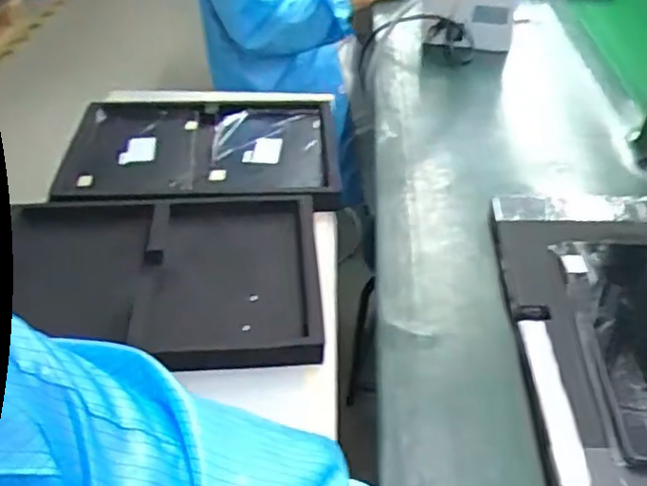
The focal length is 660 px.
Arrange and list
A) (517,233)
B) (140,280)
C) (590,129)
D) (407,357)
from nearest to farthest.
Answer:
(407,357) → (517,233) → (140,280) → (590,129)

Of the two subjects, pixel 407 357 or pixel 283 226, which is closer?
pixel 407 357

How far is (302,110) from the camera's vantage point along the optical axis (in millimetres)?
1110

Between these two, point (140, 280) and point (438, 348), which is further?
point (140, 280)

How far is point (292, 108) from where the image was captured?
1110mm

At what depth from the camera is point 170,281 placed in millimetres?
849

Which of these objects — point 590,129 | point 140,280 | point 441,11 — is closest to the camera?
point 140,280

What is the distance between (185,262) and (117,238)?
101mm

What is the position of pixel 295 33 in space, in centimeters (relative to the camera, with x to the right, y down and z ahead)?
(-5.5, -41.0, 130.1)

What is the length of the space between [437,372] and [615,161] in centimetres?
44.3

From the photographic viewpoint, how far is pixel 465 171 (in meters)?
0.84

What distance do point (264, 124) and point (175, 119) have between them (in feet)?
0.48

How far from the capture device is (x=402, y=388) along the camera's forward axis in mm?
579

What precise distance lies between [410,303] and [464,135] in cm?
35.2

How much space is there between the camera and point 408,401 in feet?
1.87

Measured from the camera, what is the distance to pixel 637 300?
617 millimetres

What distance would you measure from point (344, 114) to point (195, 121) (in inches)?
18.23

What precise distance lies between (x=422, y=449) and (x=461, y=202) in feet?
1.12

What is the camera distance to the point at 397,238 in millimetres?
742

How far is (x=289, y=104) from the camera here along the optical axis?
3.691 feet

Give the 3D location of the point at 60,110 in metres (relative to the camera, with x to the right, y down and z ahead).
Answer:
(-0.716, -0.360, 1.806)

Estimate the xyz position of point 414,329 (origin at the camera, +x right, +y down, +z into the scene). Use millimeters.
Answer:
(87, 83, 635)

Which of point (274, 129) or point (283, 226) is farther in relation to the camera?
point (274, 129)
